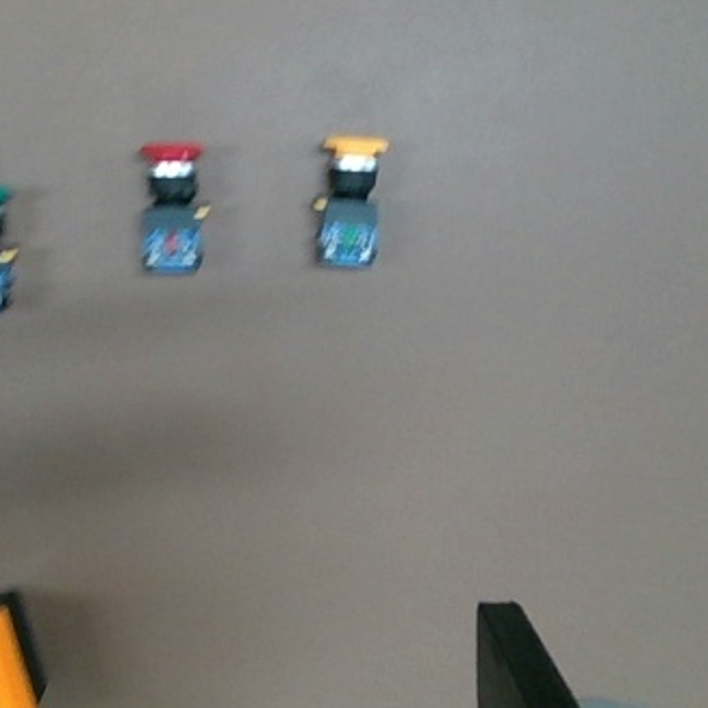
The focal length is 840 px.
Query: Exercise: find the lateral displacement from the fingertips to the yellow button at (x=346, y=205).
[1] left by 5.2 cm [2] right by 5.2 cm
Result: [2]
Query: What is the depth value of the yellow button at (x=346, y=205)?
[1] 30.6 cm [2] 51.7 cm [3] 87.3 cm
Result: [2]
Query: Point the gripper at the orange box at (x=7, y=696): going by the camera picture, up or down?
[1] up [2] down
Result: [2]
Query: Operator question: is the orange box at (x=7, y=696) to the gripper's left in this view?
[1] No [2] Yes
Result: [2]
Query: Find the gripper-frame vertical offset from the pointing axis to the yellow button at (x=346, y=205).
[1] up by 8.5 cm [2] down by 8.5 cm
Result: [1]
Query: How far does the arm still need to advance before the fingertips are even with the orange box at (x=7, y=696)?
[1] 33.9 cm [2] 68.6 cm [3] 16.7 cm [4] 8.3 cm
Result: [1]
